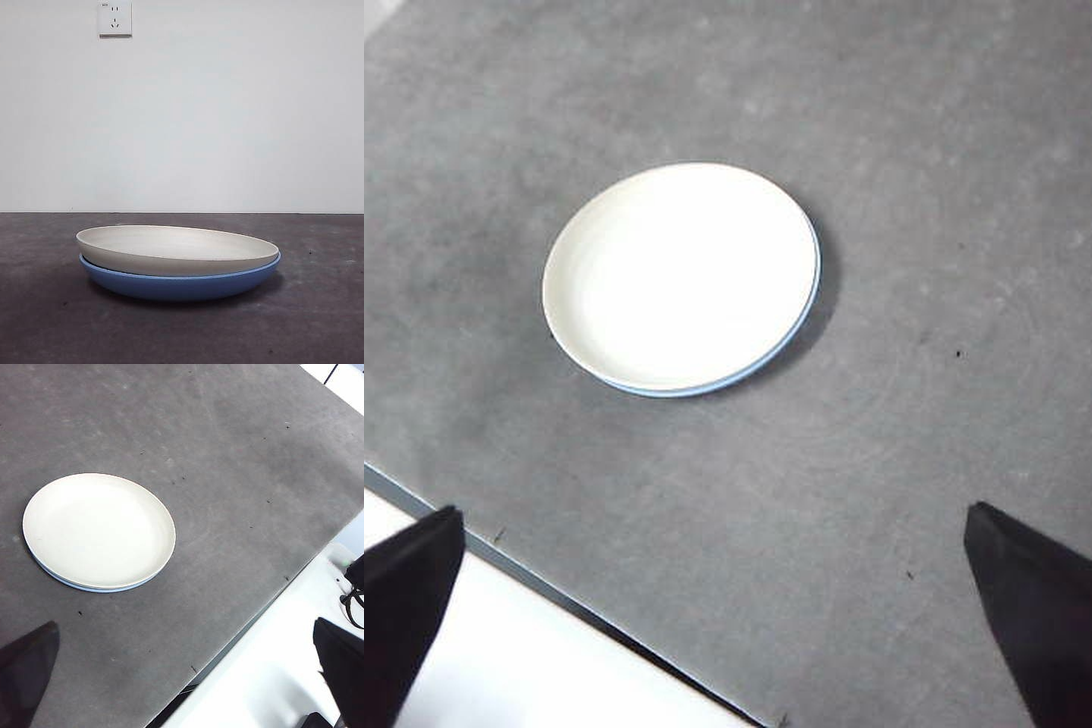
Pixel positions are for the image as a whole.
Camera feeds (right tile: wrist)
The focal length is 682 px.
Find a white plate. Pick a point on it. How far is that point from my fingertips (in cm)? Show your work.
Where the fingertips would meet: at (719, 526), depth ≈ 12.3 cm
White plate: at (679, 278), depth ≈ 52.1 cm
Forward = object depth - fingertip depth = 52.1 - 12.3 = 39.8 cm
Right of the fingertips ≈ -2.8 cm
Down from the fingertips ≈ -9.4 cm
Distance = √(forward² + right² + down²) = √(39.8² + (-2.8)² + (-9.4)²) = 41.0 cm
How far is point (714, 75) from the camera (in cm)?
64.2
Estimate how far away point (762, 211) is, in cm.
52.2
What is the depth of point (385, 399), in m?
0.54
